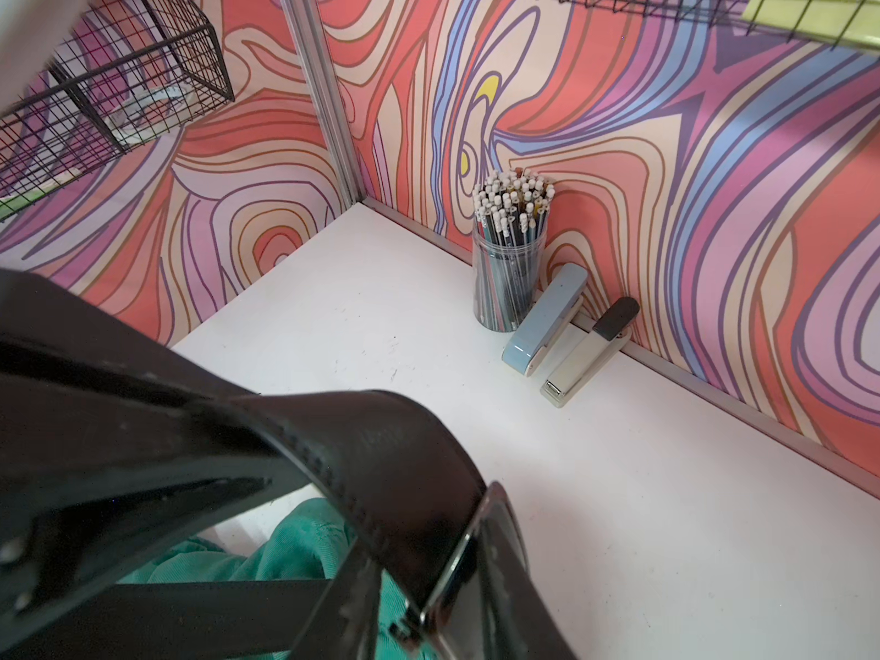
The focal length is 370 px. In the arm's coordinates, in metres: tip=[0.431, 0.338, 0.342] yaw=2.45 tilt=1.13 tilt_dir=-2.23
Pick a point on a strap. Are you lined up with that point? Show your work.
Strap: pixel (380, 446)
Where the gripper would land, going straight down: (460, 613)
Offset right in the image ≈ -0.013 m
Offset up in the image ≈ 0.018 m
Image right, in the arm's axes = (cos(yaw), sin(yaw)) = (cos(2.45), sin(2.45)) = (-0.770, 0.638)
Image up, in the arm's axes = (-sin(yaw), cos(yaw)) = (-0.638, -0.770)
Move = offset right * image right + offset up * image up = -0.013 * (-0.770, 0.638) + 0.018 * (-0.638, -0.770) = (-0.001, -0.022) m
New position = tip + move = (0.431, 0.338) + (-0.001, -0.022) = (0.430, 0.316) m
Length of the move = sqrt((-0.001)^2 + (-0.022)^2) = 0.022 m
Lined up (within 0.02 m)? 0.022 >= 0.02, so no
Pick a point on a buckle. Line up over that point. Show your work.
Buckle: pixel (472, 571)
Where the gripper would land, going straight down: (460, 613)
Offset right in the image ≈ 0.008 m
Offset up in the image ≈ -0.009 m (as if seen from straight overhead; perspective puts the point's pixel above the landing spot)
Image right, in the arm's axes = (cos(yaw), sin(yaw)) = (cos(2.45), sin(2.45)) = (-0.770, 0.638)
Image up, in the arm's axes = (-sin(yaw), cos(yaw)) = (-0.638, -0.770)
Move = offset right * image right + offset up * image up = 0.008 * (-0.770, 0.638) + (-0.009) * (-0.638, -0.770) = (0.000, 0.012) m
New position = tip + move = (0.431, 0.338) + (0.000, 0.012) = (0.431, 0.350) m
Length of the move = sqrt(0.000^2 + 0.012^2) = 0.012 m
Lined up before the move (within 0.02 m)? 0.012 < 0.02, so yes
